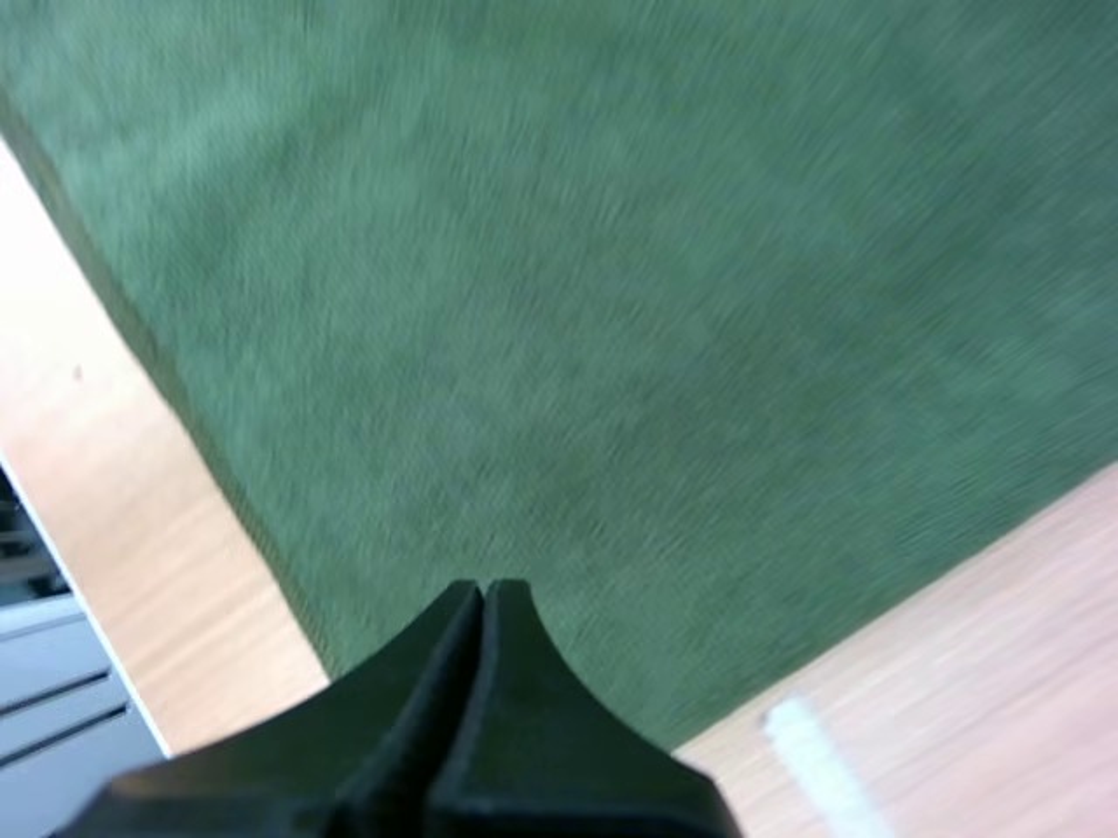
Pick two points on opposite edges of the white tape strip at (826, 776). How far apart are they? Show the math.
True size ≈ 1.1 cm
Opposite edges: (804, 792), (846, 763)
Apparent size = √((846 − 804)² + (792 − 763)²) = 51 px
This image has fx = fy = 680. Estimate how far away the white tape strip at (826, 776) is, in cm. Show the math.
Distance = focal length × true size ÷ apparent size = 680 × 1.1 ÷ 51 = 14.7 cm
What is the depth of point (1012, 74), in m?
0.13
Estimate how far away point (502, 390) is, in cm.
15.1
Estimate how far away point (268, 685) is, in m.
0.17
